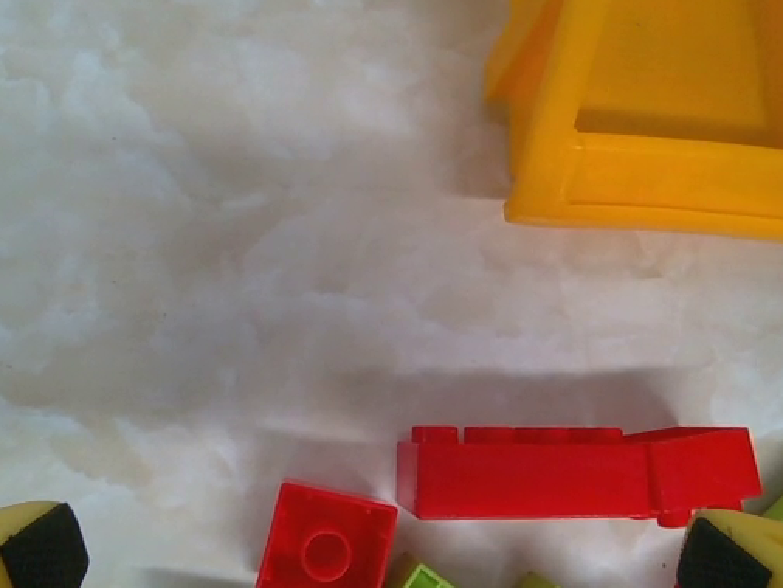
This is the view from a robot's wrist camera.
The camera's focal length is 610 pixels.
<question>Listing the long red brick @ (571, 472) and the one-stud red brick @ (327, 554) by position from left to right, someone accidentally reversed the order. Which ended up first, the long red brick @ (571, 472) or the one-stud red brick @ (327, 554)?</question>
<answer>the long red brick</answer>
<question>If a tool sweeps the one-stud red brick @ (327, 554) leftward in the camera image, does the one-stud red brick @ (327, 554) get closer to the long red brick @ (571, 472)?</question>
<answer>no</answer>
